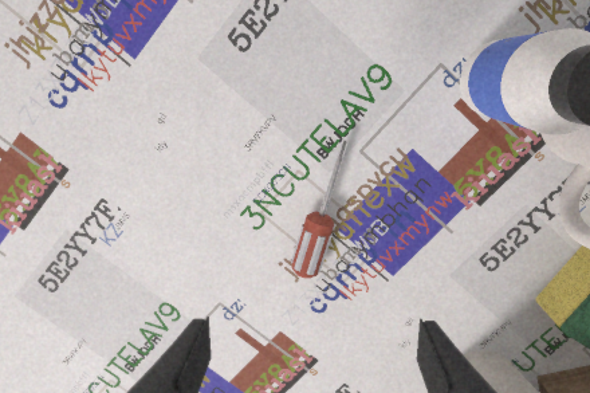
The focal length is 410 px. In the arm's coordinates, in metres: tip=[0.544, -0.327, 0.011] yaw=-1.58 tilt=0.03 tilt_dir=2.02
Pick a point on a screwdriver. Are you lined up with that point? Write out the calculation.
Screwdriver: at (317, 231)
Spot straight below the gripper: (319, 222)
Gap right in the image ≈ -0.001 m
Gap up in the image ≈ -0.005 m
Image right, in the arm's axes = (cos(yaw), sin(yaw)) = (cos(-1.58), sin(-1.58)) = (-0.009, -1.000)
Image up, in the arm's axes = (-sin(yaw), cos(yaw)) = (1.000, -0.009)
Move = gap right × image right + gap up × image up = -0.001 × (-0.009, -1.000) + (-0.005) × (1.000, -0.009) = (-0.005, 0.001) m
New position = tip + move = (0.544, -0.327) + (-0.005, 0.001) = (0.539, -0.326) m
Distance to move = √((-0.005)² + 0.001²) = 0.005 m
Lined up (within 0.02 m)? 0.005 < 0.02, so yes
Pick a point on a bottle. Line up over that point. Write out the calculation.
Bottle: at (557, 81)
Spot straight below the gripper: (319, 222)
Gap right in the image ≈ 0.089 m
Gap up in the image ≈ 0.087 m
Image right, in the arm's axes = (cos(yaw), sin(yaw)) = (cos(-1.58), sin(-1.58)) = (-0.009, -1.000)
Image up, in the arm's axes = (-sin(yaw), cos(yaw)) = (1.000, -0.009)
Move = gap right × image right + gap up × image up = 0.089 × (-0.009, -1.000) + 0.087 × (1.000, -0.009) = (0.086, -0.090) m
New position = tip + move = (0.544, -0.327) + (0.086, -0.090) = (0.630, -0.417) m
Distance to move = √(0.086² + (-0.090)²) = 0.124 m
Already lined up (within 0.02 m)? 0.124 ≥ 0.02, so no
